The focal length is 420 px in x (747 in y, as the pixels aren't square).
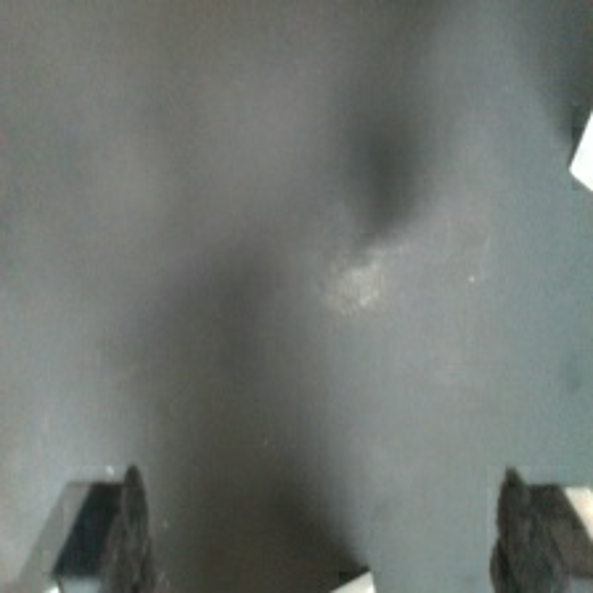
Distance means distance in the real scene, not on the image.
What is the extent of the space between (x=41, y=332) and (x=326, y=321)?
2.75 inches

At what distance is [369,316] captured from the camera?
11.2cm

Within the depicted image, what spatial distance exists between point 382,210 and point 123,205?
6.1 centimetres

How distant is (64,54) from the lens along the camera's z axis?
8.4cm

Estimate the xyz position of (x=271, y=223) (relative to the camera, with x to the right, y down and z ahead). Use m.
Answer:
(-0.007, -0.009, 0.101)

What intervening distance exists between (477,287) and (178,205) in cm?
7.9

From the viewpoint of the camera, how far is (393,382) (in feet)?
0.39

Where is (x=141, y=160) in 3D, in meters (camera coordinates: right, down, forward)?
(-0.035, -0.016, 0.092)

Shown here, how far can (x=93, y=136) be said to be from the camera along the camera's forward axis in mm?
90

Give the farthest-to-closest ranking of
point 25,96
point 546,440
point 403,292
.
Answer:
point 546,440 > point 403,292 > point 25,96

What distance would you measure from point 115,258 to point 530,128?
0.10m

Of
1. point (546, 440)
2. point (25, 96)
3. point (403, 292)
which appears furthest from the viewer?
point (546, 440)

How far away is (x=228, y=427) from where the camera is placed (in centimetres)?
11.6

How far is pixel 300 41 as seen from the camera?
9.0 centimetres

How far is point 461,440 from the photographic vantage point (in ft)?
0.42

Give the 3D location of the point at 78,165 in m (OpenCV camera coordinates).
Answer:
(-0.048, -0.015, 0.091)

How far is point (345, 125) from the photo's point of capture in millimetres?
96

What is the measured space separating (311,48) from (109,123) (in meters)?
0.04

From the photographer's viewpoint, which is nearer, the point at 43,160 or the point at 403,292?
the point at 43,160

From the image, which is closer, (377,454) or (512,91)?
(512,91)

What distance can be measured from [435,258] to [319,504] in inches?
2.16

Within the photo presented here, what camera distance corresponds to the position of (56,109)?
0.09 metres
